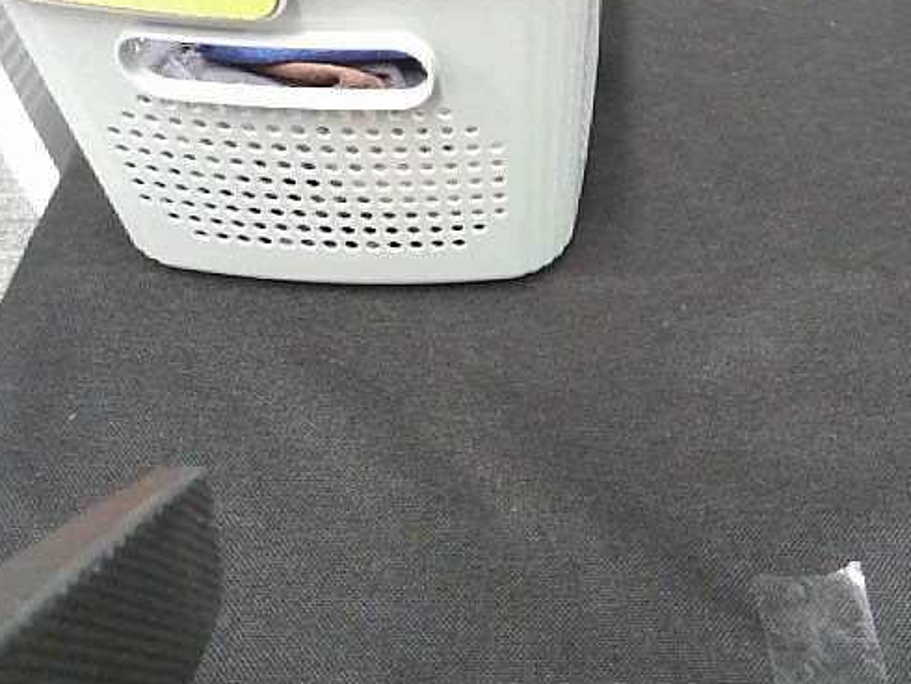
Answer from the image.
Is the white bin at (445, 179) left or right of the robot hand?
left
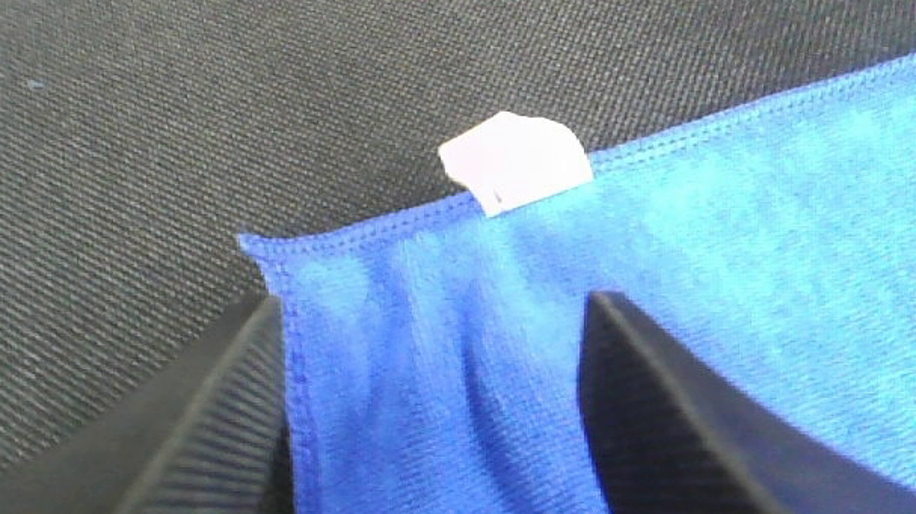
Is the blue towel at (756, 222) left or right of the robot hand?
right
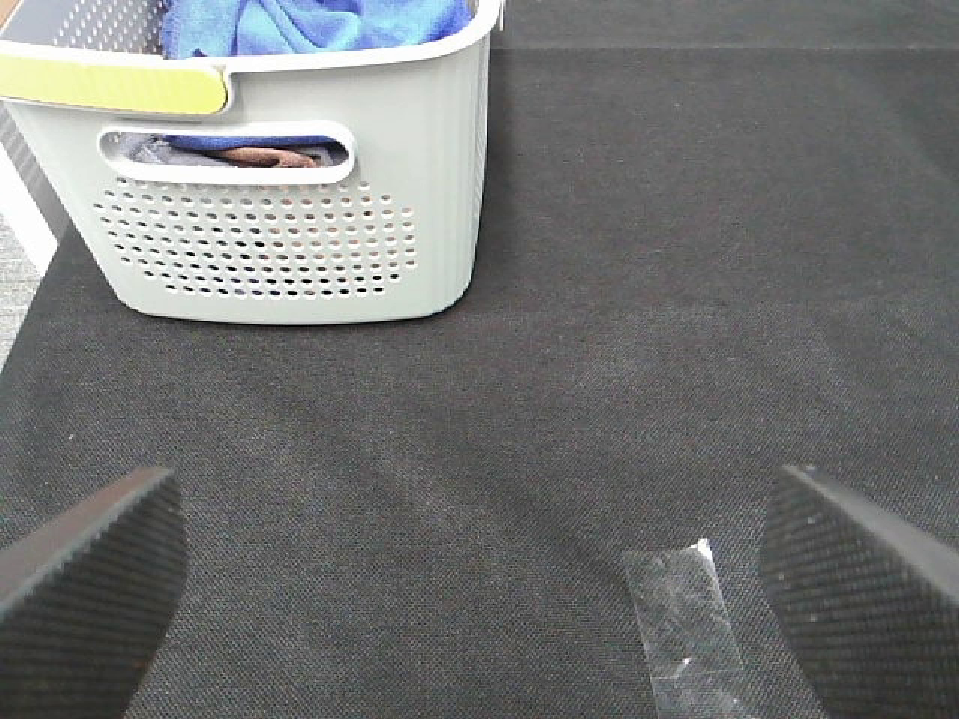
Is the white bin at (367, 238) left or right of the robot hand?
left
